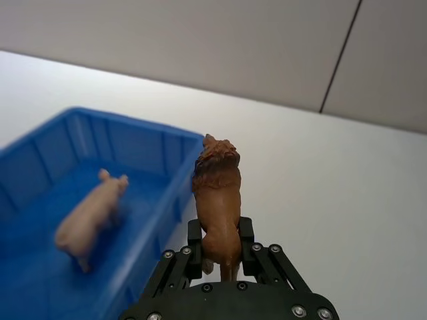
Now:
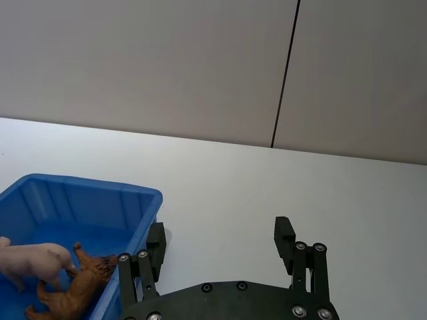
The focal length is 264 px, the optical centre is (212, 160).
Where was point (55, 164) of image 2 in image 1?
[97, 108]
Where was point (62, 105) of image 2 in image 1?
[105, 52]
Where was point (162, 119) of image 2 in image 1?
[205, 72]
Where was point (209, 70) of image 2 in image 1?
[263, 18]
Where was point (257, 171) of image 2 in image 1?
[303, 134]
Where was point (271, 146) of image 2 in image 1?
[320, 111]
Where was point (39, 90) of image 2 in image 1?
[84, 34]
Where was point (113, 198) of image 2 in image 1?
[155, 139]
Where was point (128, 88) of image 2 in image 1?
[173, 36]
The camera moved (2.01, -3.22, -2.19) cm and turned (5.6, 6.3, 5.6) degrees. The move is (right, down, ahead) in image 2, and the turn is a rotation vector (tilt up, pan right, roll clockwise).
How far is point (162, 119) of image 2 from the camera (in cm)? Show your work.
Same point in image 1: (205, 72)
Lens distortion: small
With the camera's turn undone = (205, 72) rotated by (-5.6, -6.3, -5.6) degrees = (169, 102)
Parallax in y = 102 - 119 = -17 px
Pixels from centre = 102 - 160 = -58 px
Depth = (focal length · move down - pixels from centre · move ahead) / parallax = (264 · (-3.22) - (-58) · (-2.19)) / (-17) = (-850.08 - 127.02) / (-17) = -977.1 / (-17) = 57.5 cm
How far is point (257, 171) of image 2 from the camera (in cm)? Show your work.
Same point in image 1: (303, 134)
Lens distortion: small
With the camera's turn undone = (303, 134) rotated by (-5.6, -6.3, -5.6) degrees = (270, 153)
Parallax in y = 153 - 171 = -18 px
Pixels from centre = 153 - 160 = -7 px
Depth = (focal length · move down - pixels from centre · move ahead) / parallax = (264 · (-3.22) - (-7) · (-2.19)) / (-18) = (-850.08 - 15.33) / (-18) = -865.41 / (-18) = 48.1 cm
